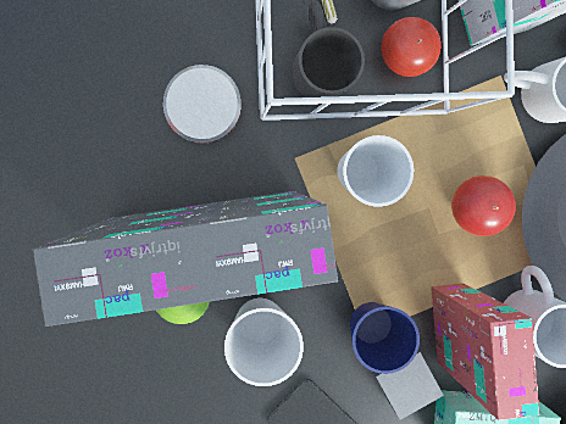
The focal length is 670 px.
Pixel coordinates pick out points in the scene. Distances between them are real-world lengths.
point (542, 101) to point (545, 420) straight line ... 34.5 cm
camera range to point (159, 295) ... 47.6 cm
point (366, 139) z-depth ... 66.1 cm
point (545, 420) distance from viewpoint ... 73.9 cm
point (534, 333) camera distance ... 71.0 cm
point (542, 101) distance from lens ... 73.5 cm
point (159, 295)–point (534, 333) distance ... 42.5 cm
